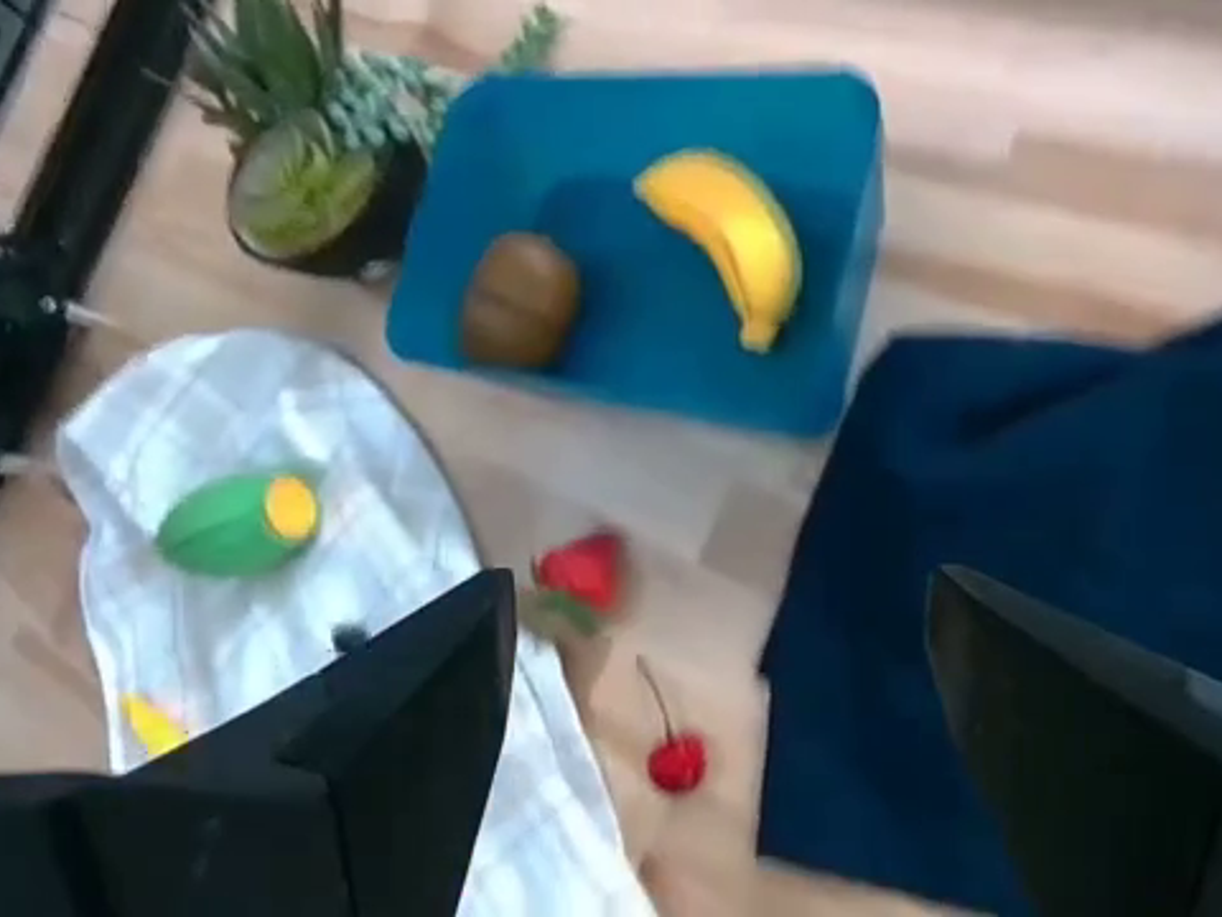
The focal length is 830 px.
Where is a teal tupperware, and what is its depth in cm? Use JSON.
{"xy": [614, 357], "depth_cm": 37.5}
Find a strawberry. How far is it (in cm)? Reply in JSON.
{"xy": [581, 571], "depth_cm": 33.0}
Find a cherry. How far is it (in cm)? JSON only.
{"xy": [675, 760], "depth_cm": 31.8}
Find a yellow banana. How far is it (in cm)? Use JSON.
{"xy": [729, 230], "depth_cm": 32.3}
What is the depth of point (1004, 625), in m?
0.086
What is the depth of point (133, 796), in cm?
3.9
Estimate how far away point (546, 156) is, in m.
0.392
